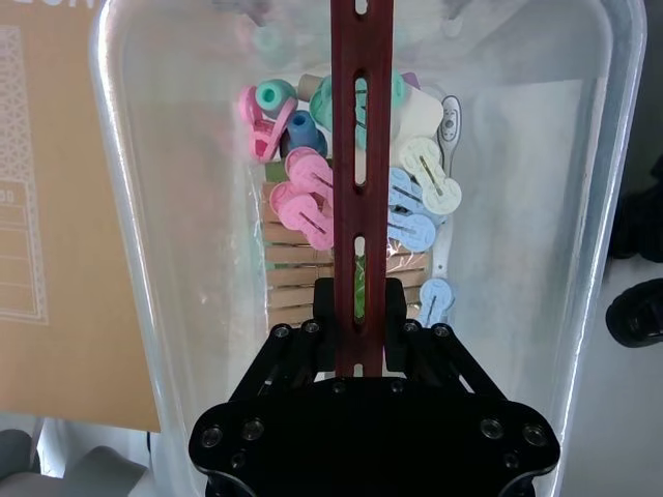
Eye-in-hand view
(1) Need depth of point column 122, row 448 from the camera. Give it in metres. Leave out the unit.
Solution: 0.676
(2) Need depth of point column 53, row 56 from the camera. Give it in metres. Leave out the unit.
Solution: 0.405
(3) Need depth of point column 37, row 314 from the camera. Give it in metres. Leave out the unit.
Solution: 0.485
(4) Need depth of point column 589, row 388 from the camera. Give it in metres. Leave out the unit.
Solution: 0.969
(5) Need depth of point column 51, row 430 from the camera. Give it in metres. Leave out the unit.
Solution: 0.669
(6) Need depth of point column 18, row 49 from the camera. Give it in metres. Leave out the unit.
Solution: 0.406
